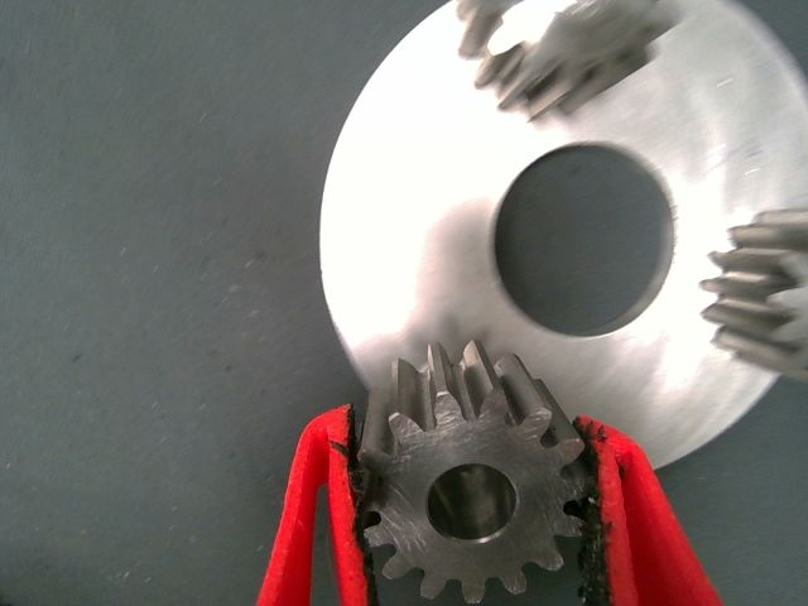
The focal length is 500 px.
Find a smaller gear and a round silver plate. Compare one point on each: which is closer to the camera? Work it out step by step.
Smaller gear: pixel (470, 499), depth ≈ 8.5 cm
Round silver plate: pixel (417, 253), depth ≈ 13.0 cm
Comparison: 8.5 < 13.0
Closer to the camera: smaller gear
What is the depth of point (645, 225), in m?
0.138
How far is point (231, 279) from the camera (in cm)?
13.4
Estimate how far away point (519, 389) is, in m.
0.086
